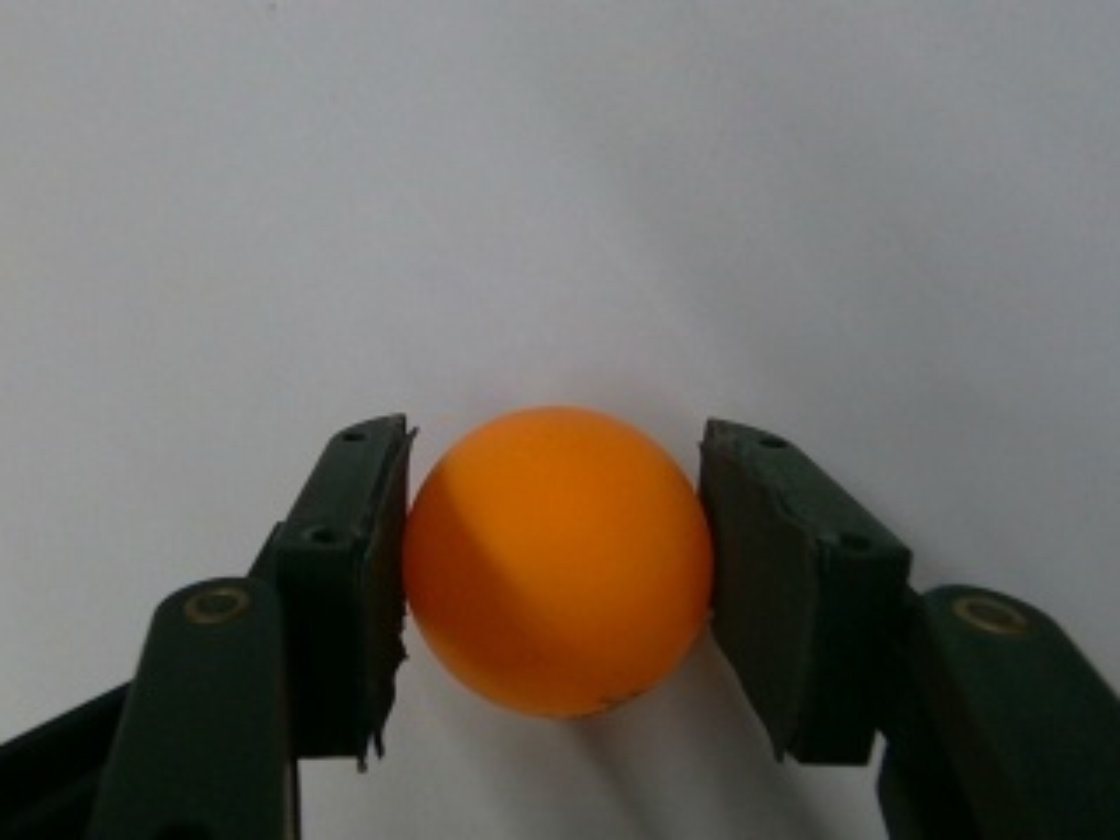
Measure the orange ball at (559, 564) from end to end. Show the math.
Physical size ≈ 3.2 cm
Opposite edges: (490, 426), (626, 698)
Apparent size = √((626 - 490)² + (698 - 426)²) = 304 px
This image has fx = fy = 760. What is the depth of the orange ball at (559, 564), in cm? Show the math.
Depth = focal length × physical size / apparent size = 760 × 3.2 / 304 = 8.0 cm
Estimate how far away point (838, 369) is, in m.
0.124
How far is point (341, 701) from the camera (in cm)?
7.3
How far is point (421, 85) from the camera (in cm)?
15.5
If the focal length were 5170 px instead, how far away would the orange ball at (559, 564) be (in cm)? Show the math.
Depth = focal length × physical size / apparent size = 5170 × 3.2 / 304 = 54.4 cm
